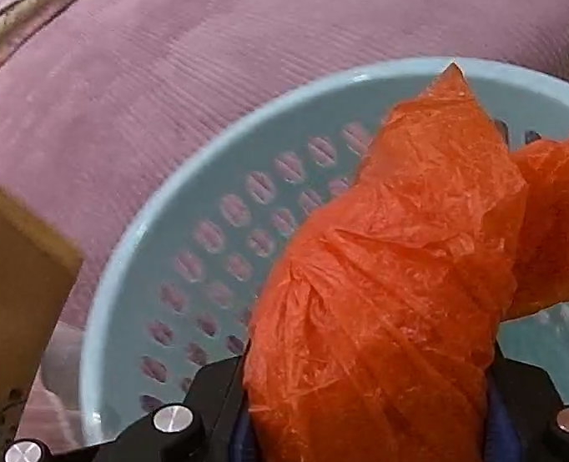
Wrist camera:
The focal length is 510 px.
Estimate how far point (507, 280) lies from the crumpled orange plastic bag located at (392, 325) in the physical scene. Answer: 0.027 metres
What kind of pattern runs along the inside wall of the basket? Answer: Rows of small oval or diamond-shaped holes
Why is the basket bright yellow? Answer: It isn't; it's pale blue.
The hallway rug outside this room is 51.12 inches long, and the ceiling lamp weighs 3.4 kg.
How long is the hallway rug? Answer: The hallway rug is 51.12 inches long.
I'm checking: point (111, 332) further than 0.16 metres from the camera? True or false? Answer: true
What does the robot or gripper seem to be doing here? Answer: It seems to be picking up or putting down a crumpled plastic bag at a basket.
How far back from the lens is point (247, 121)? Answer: 0.271 metres
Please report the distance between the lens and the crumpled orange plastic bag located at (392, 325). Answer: 0.088 metres
